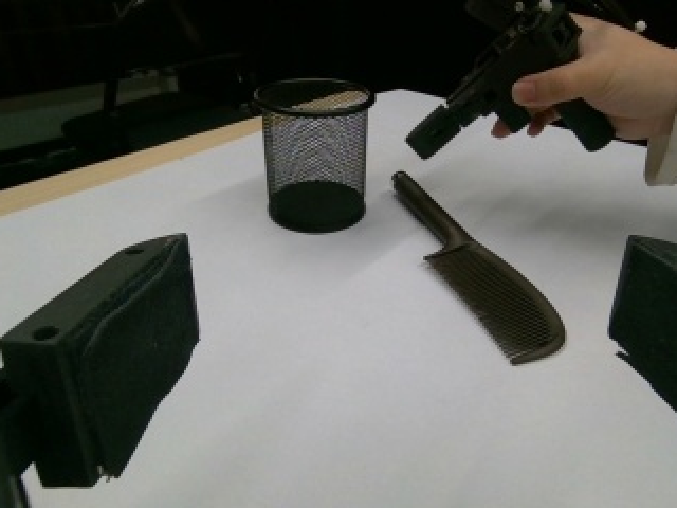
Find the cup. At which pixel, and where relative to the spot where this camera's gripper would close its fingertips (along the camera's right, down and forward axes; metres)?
(312, 159), offset (-0.037, -0.070, 0.224)

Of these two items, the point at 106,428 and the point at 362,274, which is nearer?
the point at 106,428

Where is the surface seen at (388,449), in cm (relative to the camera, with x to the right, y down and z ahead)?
(2.4, 9.2, 21.4)

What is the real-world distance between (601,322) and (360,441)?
178 millimetres

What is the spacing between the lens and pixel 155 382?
0.080 m

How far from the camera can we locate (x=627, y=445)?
212 millimetres

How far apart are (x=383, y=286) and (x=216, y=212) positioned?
16.7 cm

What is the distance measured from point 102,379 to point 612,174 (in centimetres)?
52.9

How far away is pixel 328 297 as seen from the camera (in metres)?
0.306

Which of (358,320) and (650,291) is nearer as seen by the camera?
(650,291)

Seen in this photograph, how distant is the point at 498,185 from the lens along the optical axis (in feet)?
1.466

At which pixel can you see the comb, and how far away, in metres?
(491, 288), 0.302 metres

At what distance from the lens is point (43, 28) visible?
1517 mm

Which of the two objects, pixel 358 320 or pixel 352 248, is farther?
pixel 352 248

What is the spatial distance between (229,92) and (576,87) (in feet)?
6.661

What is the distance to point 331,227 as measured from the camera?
36.9 centimetres

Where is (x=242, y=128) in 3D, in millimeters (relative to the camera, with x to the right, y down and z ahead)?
(-127, -168, 622)

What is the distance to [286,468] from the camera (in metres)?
0.208

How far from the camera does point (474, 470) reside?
20.5 centimetres
